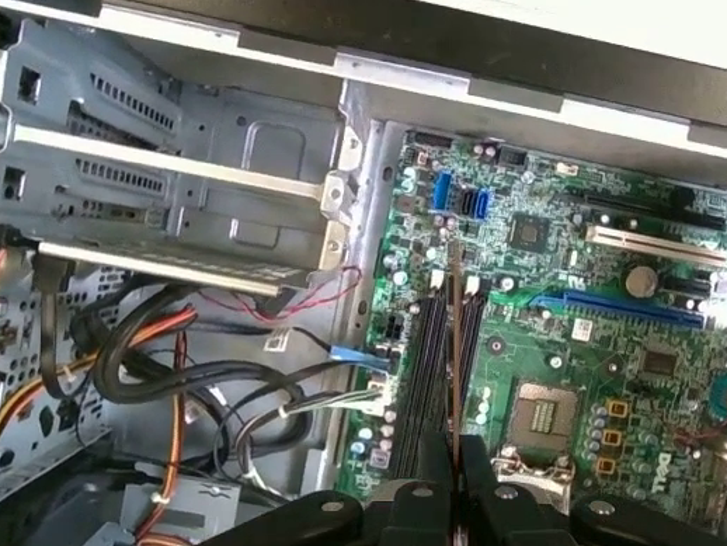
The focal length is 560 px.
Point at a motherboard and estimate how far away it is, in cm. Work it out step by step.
Position in the image: (612, 282)
Endpoints: (532, 481), (592, 164)
Apparent size = √((592 - 532)² + (481 - 164)²) = 323 px
True size ≈ 19.9 cm
Depth = focal length × true size / apparent size = 560 × 19.9 / 323 = 34.5 cm
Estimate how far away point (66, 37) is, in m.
0.21
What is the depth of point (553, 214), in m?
0.34
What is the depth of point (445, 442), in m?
0.15
